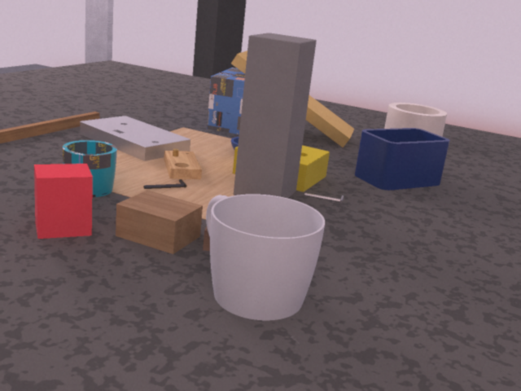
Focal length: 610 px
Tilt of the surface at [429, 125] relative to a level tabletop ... 90 deg
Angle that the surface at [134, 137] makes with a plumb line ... 89 deg
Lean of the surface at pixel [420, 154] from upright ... 0 deg
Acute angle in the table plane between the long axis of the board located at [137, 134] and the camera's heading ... 52 deg
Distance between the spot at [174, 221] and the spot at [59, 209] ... 10 cm
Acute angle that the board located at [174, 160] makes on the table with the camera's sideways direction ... 76 deg
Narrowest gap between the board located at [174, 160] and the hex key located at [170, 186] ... 1 cm
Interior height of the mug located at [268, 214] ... 7 cm
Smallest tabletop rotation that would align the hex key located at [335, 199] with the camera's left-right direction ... 14 deg
